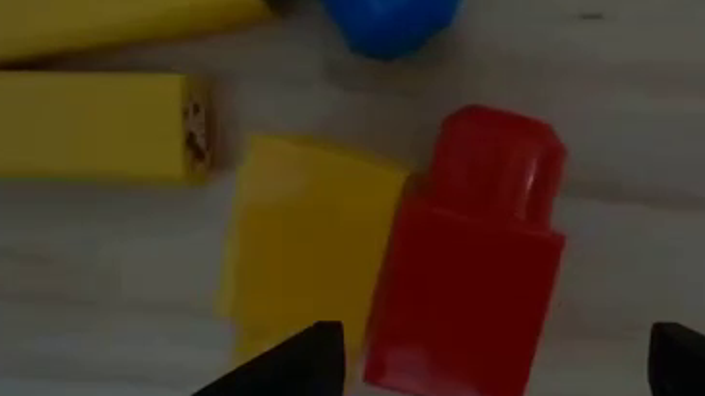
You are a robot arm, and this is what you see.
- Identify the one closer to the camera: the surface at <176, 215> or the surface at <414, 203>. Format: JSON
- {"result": "surface at <414, 203>"}
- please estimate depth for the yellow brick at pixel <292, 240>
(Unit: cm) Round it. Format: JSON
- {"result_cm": 12}
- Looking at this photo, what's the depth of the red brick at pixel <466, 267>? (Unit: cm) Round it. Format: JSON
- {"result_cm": 12}
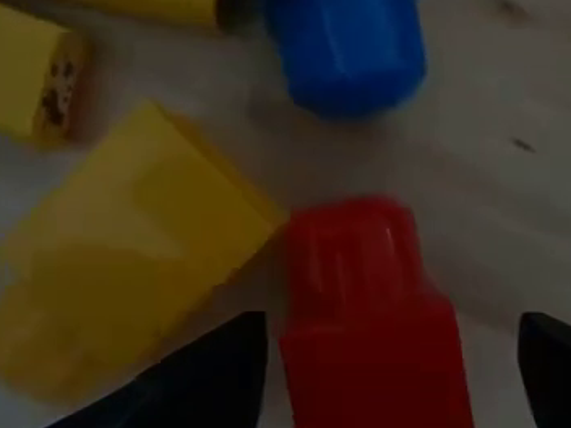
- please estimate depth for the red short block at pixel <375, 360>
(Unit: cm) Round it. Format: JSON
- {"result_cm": 8}
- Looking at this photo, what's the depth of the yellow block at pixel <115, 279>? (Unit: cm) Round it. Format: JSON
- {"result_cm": 9}
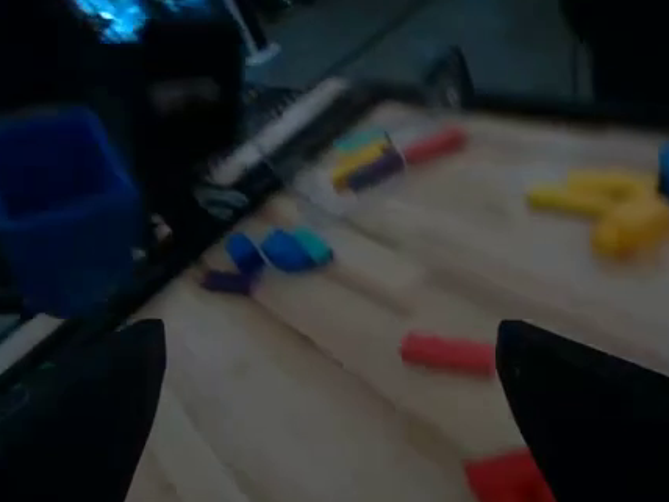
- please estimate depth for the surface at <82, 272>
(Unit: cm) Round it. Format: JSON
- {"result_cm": 13}
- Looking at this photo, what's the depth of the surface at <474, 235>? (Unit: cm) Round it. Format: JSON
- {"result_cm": 54}
